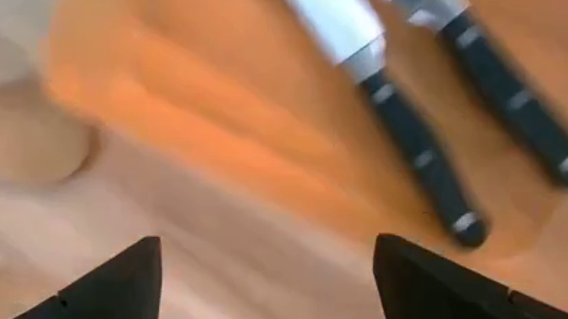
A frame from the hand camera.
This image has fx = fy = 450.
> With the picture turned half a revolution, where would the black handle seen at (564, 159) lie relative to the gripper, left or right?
left
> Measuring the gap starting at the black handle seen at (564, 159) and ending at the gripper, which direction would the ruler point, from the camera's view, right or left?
left
